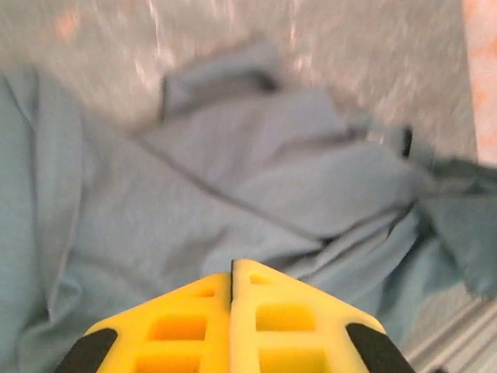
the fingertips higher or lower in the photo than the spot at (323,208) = lower
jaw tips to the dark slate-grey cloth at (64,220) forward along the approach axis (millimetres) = 114
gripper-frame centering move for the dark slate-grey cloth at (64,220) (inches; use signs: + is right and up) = -4, -3
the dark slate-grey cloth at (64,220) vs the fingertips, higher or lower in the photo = higher
